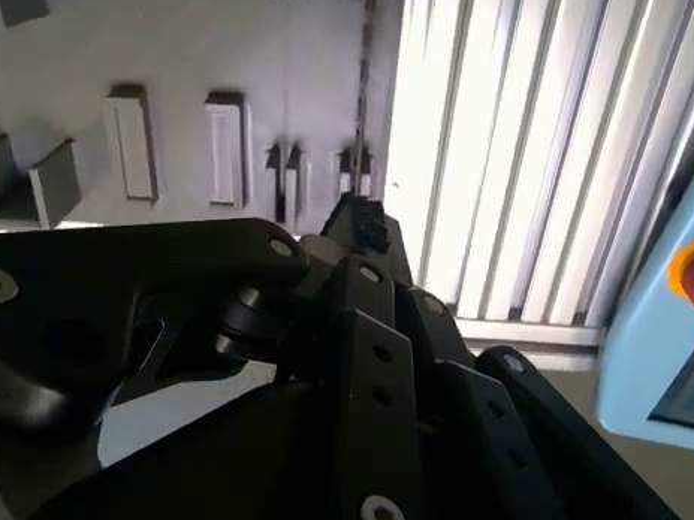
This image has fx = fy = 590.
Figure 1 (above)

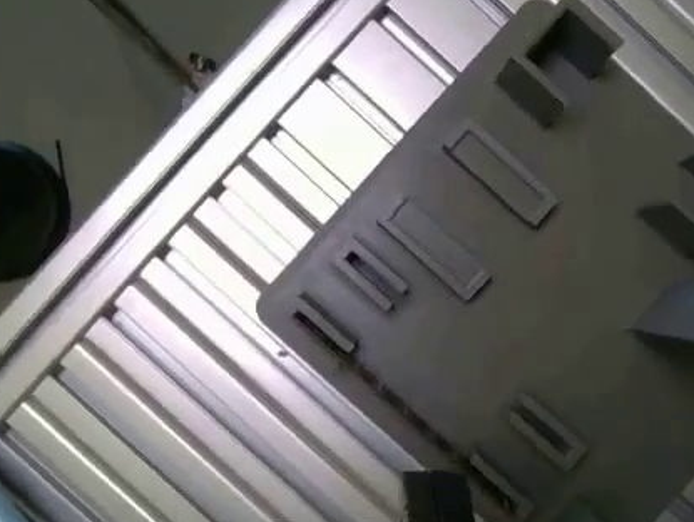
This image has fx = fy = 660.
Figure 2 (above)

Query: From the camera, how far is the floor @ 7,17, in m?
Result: 1.190 m
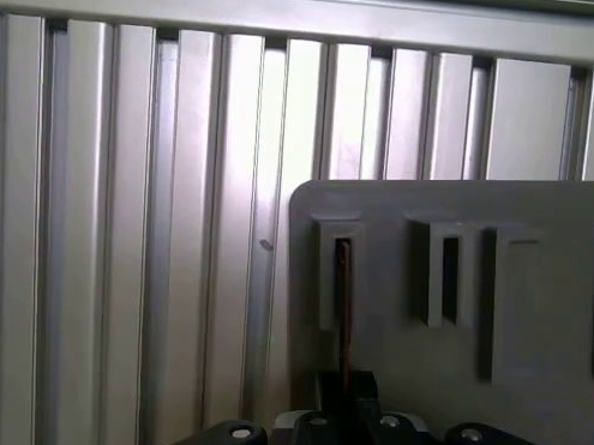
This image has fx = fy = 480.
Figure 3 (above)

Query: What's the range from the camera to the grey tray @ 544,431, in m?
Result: 0.182 m
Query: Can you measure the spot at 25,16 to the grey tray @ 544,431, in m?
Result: 0.251 m
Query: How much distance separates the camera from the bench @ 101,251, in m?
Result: 0.178 m
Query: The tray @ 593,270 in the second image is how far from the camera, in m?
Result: 0.314 m
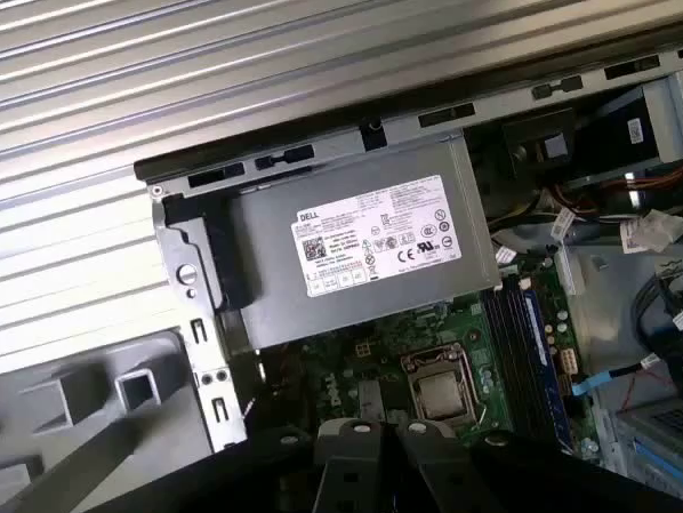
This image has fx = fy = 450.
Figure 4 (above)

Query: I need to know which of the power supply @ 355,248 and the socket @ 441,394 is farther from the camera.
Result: The socket
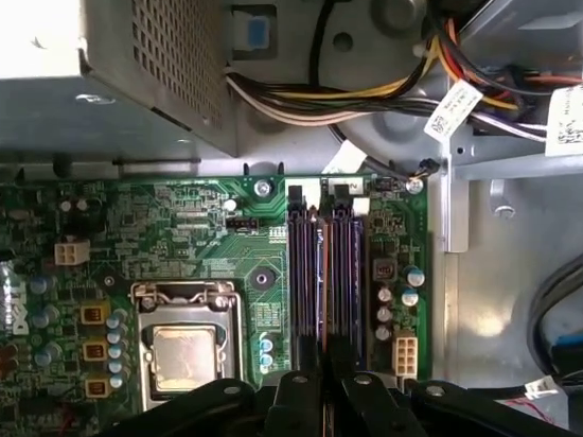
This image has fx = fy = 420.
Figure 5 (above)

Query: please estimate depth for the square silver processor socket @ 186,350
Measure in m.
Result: 0.202 m
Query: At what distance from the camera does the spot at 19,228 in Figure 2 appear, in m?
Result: 1.137 m
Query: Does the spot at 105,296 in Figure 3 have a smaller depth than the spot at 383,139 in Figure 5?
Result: Yes
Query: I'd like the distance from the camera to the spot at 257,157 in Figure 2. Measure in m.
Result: 0.329 m
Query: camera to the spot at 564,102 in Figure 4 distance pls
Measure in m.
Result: 0.214 m
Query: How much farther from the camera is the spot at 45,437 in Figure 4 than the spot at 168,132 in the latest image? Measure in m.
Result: 0.261 m
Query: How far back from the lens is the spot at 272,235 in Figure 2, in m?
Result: 0.329 m
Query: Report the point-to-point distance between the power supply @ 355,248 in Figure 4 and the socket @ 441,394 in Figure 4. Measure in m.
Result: 0.195 m
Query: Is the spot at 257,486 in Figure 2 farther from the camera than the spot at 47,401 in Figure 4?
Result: No
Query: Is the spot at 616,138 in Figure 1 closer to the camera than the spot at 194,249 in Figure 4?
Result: No
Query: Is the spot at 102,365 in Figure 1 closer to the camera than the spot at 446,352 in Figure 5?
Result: Yes
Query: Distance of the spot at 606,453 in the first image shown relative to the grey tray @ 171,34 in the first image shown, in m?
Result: 0.252 m
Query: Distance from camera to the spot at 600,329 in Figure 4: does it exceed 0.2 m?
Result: Yes
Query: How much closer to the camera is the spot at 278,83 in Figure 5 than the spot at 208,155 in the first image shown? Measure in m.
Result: 0.089 m
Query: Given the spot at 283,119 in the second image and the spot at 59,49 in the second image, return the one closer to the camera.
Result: The spot at 283,119 in the second image
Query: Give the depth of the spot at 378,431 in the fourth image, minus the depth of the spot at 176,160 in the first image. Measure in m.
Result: -0.187 m
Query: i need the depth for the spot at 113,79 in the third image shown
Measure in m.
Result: 0.177 m
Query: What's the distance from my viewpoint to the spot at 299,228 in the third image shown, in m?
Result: 0.174 m
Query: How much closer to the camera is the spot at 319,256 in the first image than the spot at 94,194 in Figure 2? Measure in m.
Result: 1.049 m
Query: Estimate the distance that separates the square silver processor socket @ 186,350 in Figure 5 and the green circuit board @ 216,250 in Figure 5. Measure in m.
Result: 0.051 m
